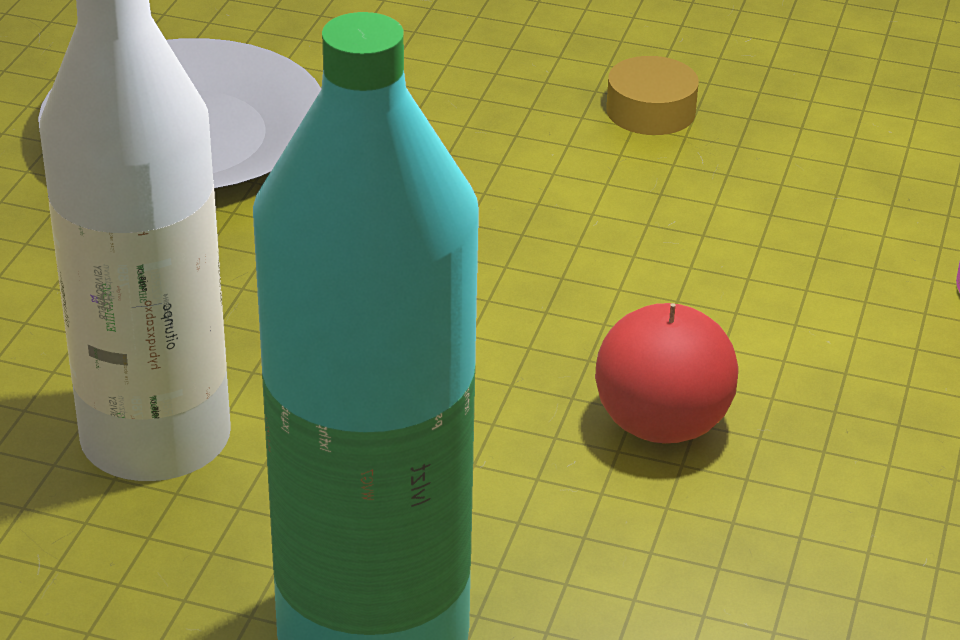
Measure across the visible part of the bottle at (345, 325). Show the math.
Real span: about 8.6 cm
Edges: (259, 325), (475, 325)
Apparent span = 475 - 259 = 216 px
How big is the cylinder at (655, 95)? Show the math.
Real span: about 5.4 cm
Edges: (607, 92), (696, 98)
Apparent span = sqrt((696 - 607)^2 + (98 - 92)^2) = 89 px
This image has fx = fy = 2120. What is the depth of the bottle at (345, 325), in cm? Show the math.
Depth = focal length * real span / apparent span = 2120 * 8.6 / 216 = 84.4 cm
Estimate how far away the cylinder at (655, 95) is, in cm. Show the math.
Depth = focal length * real span / apparent span = 2120 * 5.4 / 89 = 128.6 cm
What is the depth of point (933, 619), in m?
0.98
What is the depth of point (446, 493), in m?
0.88
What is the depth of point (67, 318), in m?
1.00
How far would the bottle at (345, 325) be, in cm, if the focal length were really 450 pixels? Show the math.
Depth = focal length * real span / apparent span = 450 * 8.6 / 216 = 17.9 cm
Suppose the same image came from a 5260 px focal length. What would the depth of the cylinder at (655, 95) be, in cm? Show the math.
Depth = focal length * real span / apparent span = 5260 * 5.4 / 89 = 319.1 cm
